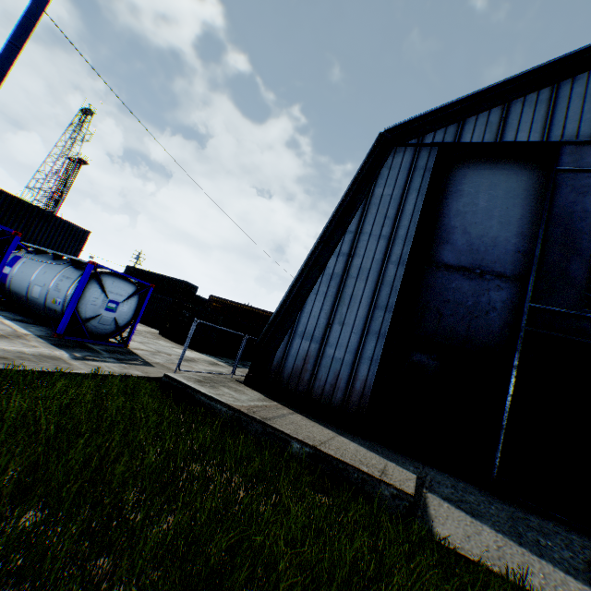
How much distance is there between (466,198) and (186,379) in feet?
36.7

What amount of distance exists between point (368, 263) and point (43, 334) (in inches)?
464

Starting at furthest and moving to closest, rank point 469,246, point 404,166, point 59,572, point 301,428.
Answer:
point 404,166
point 469,246
point 301,428
point 59,572

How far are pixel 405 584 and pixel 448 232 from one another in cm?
980

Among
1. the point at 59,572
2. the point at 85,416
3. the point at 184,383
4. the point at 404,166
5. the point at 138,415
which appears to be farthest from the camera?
the point at 404,166

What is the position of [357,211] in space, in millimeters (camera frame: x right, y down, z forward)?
(2424, -3286, 11492)

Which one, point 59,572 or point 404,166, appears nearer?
point 59,572

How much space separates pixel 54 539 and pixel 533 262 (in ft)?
37.5

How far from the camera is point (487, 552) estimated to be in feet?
16.8

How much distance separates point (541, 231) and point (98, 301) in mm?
15504

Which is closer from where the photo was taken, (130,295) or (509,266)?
(509,266)

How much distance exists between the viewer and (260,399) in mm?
9281

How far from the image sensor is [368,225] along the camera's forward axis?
36.5 ft

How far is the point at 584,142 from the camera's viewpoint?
29.6ft

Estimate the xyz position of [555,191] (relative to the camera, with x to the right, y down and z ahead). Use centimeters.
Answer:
(787, -314, 895)

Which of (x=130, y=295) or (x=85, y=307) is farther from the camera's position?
(x=130, y=295)

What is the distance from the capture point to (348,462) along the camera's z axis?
6070 millimetres

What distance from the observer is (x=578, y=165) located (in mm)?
8906

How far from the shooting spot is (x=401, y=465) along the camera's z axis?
23.3ft

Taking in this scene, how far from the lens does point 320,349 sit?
10.5 m

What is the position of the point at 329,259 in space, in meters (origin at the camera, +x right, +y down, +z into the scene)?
(1.29, -1.36, 11.31)

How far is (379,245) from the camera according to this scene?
35.3 feet

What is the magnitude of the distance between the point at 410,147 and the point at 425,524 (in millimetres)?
11786
